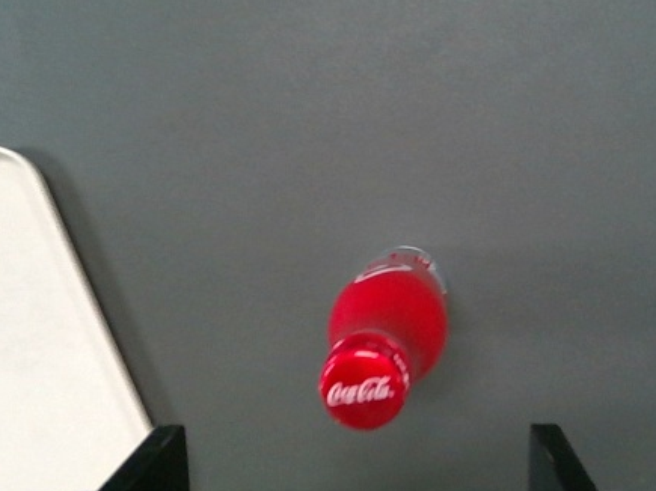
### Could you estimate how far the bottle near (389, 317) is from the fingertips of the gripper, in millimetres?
about 72 millimetres

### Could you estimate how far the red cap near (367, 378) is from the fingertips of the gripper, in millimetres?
about 24 millimetres

